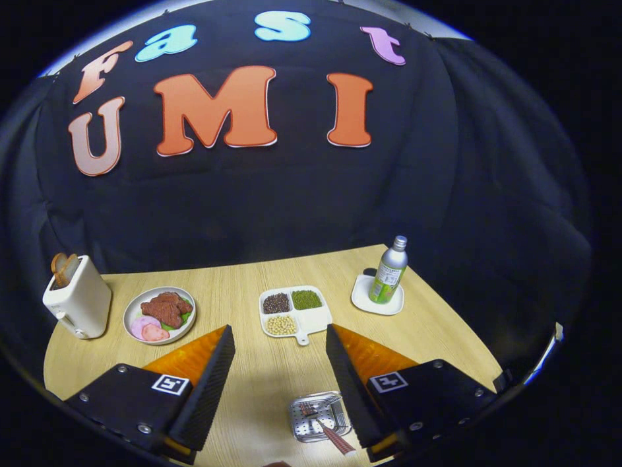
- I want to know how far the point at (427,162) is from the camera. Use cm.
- 70.3 cm
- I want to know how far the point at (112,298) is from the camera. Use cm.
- 40.5 cm
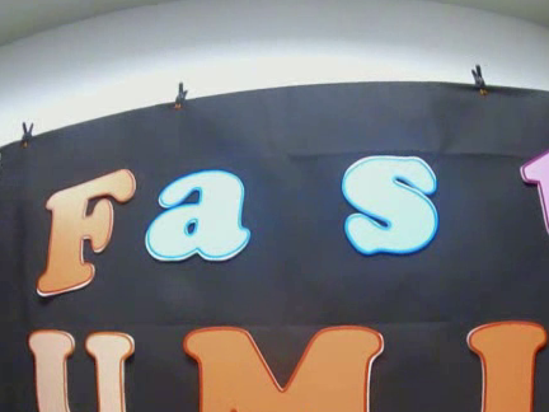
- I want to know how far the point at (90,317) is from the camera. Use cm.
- 80.9 cm
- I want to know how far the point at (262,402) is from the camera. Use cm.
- 63.9 cm
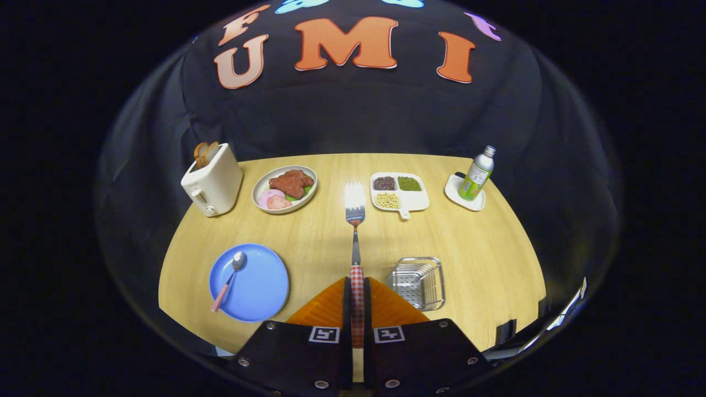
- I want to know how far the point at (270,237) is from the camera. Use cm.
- 39.7 cm
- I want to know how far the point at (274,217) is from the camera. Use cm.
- 44.2 cm
